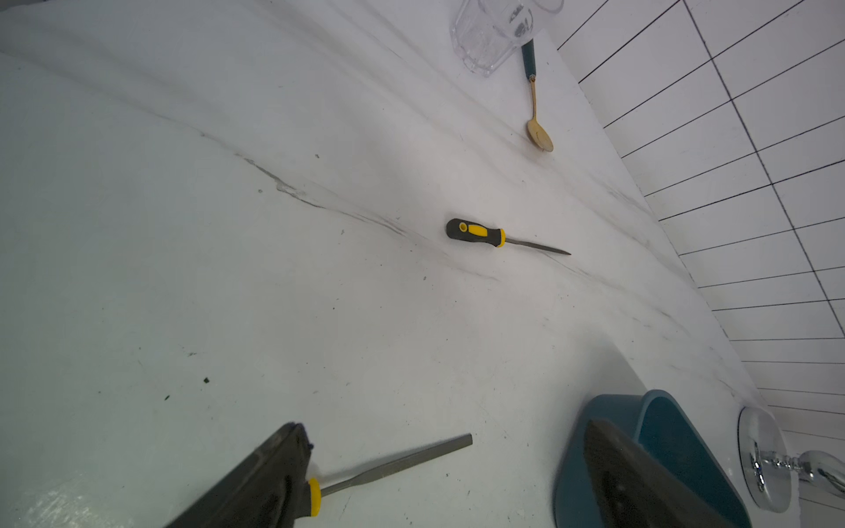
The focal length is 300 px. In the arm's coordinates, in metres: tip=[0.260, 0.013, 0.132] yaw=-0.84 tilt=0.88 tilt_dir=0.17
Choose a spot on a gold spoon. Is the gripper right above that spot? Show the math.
Gold spoon: at (538, 134)
Going straight down, the gripper lands at: (335, 388)
Error right in the picture ≈ 0.212 m
Error up in the picture ≈ 0.250 m
Picture right, in the arm's axes = (cos(yaw), sin(yaw)) = (cos(-0.84), sin(-0.84)) = (0.667, -0.745)
Picture up, in the arm's axes = (-sin(yaw), cos(yaw)) = (0.745, 0.667)
Move = error right * picture right + error up * picture up = 0.212 * (0.667, -0.745) + 0.250 * (0.745, 0.667) = (0.328, 0.009) m
Goal = tip + move = (0.260, 0.013) + (0.328, 0.009) = (0.588, 0.022) m
Length of the move = sqrt(0.328^2 + 0.009^2) = 0.328 m
Lined up (within 0.02 m)? 0.328 >= 0.02, so no
